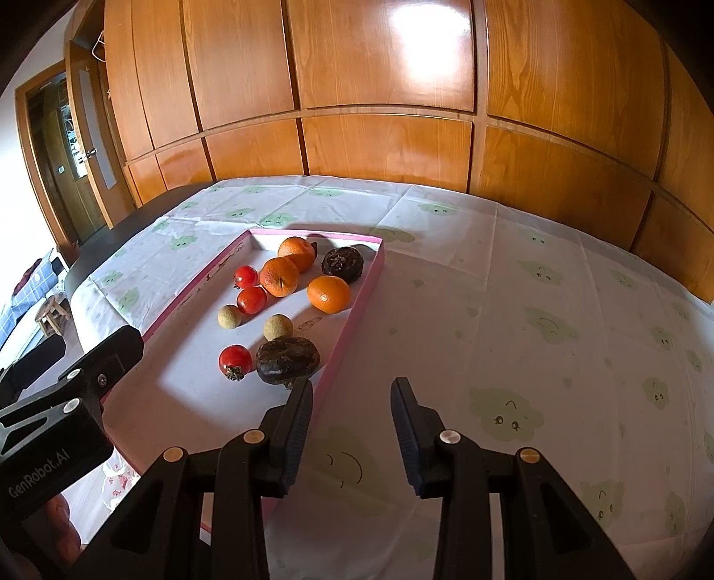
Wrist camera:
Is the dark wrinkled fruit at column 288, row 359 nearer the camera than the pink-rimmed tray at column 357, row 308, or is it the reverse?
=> dark wrinkled fruit
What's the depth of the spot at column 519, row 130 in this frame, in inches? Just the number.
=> 13.0
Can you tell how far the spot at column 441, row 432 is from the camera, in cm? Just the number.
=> 7.7
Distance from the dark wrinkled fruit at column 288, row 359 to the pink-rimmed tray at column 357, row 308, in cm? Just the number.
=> 7.9
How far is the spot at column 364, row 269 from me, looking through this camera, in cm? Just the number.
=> 29.2
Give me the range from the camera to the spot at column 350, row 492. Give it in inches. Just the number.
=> 5.8
